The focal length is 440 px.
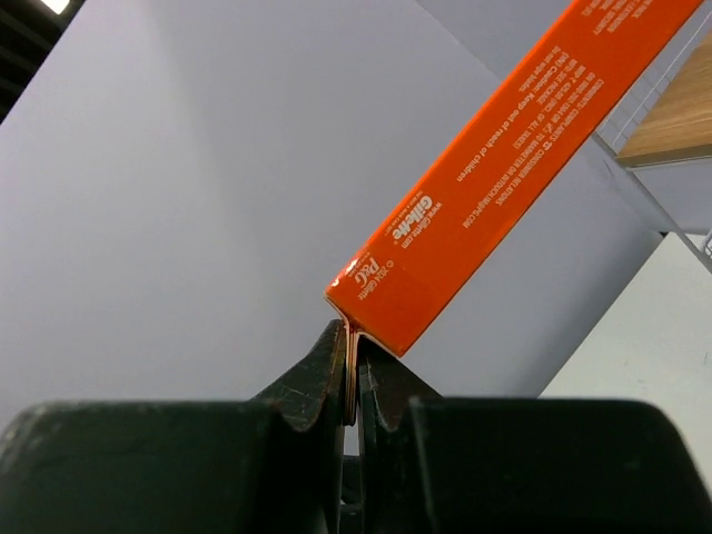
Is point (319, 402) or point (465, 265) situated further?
point (465, 265)

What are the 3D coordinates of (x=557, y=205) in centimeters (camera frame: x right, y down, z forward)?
(35.4, -10.4, 75.5)

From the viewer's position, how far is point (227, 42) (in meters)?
0.633

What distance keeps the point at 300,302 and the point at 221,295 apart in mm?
124

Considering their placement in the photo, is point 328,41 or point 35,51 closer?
point 328,41

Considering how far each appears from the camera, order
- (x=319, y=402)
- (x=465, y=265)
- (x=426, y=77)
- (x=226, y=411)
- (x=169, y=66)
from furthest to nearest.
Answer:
(x=426, y=77)
(x=169, y=66)
(x=465, y=265)
(x=319, y=402)
(x=226, y=411)

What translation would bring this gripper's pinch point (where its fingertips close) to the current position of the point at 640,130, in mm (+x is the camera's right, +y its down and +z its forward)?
(187, -105, 129)

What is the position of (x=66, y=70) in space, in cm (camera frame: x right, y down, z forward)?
(-40.4, -27.4, 60.9)

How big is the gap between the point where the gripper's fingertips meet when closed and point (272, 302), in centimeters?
57.0

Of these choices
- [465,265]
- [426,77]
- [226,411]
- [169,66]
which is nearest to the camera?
[226,411]

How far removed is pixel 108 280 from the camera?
25.77 inches

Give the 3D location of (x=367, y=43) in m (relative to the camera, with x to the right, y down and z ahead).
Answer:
(0.021, -0.335, 0.660)

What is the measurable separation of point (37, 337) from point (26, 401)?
10.6 centimetres

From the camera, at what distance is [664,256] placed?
727 millimetres

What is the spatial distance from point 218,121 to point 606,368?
711 millimetres

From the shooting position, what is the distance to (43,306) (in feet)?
2.114

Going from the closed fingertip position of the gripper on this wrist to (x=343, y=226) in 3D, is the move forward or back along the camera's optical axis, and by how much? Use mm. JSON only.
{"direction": "forward", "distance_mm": 552}

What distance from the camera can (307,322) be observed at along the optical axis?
2.358 feet

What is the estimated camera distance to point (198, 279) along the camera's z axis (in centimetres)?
67.7

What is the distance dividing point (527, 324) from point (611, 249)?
0.669ft

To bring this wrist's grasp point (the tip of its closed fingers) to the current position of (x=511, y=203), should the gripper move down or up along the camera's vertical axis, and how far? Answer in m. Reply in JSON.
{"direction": "up", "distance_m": 0.034}

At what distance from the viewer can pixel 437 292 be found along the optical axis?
105 mm

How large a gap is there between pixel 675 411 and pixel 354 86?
2.073 ft

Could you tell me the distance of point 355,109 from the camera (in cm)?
67.3

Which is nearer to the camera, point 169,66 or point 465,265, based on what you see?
point 465,265

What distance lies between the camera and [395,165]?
69.7cm

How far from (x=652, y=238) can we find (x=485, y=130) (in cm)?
86.7
